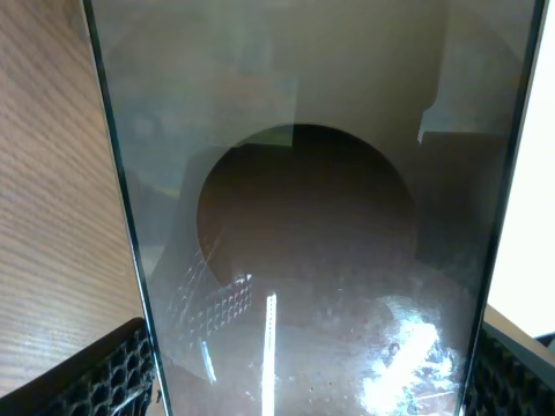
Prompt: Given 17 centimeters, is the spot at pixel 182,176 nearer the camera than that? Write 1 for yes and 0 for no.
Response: 1

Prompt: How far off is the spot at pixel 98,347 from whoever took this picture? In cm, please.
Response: about 7.8 centimeters

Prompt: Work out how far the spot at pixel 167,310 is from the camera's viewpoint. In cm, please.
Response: about 9.1 centimeters

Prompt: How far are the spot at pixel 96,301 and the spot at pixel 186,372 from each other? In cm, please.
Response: about 17.0 centimeters

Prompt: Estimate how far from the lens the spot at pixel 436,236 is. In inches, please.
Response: about 2.9 inches

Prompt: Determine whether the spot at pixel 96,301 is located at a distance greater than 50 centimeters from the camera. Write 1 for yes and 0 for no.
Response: 0

